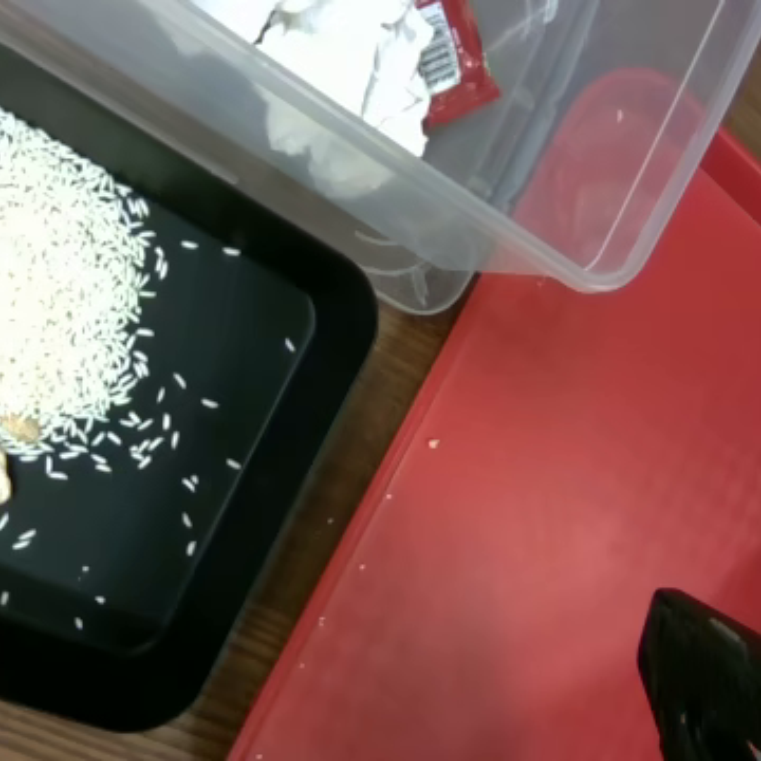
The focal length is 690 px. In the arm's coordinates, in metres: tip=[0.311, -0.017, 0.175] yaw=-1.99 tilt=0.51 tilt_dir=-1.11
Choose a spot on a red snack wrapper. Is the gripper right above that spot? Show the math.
Red snack wrapper: pixel (461, 83)
Going straight down, the gripper lands at: (153, 437)
Offset right in the image ~ 0.125 m
Offset up in the image ~ 0.147 m
Image right, in the arm's axes = (cos(yaw), sin(yaw)) = (cos(-1.99), sin(-1.99)) = (-0.407, -0.913)
Image up, in the arm's axes = (-sin(yaw), cos(yaw)) = (0.913, -0.407)
Move = offset right * image right + offset up * image up = 0.125 * (-0.407, -0.913) + 0.147 * (0.913, -0.407) = (0.083, -0.174) m
Target = tip + move = (0.311, -0.017) + (0.083, -0.174) = (0.394, -0.191) m
Distance to move = sqrt(0.083**2 + (-0.174)**2) = 0.193 m
Lined up (within 0.02 m)? 0.193 >= 0.02, so no
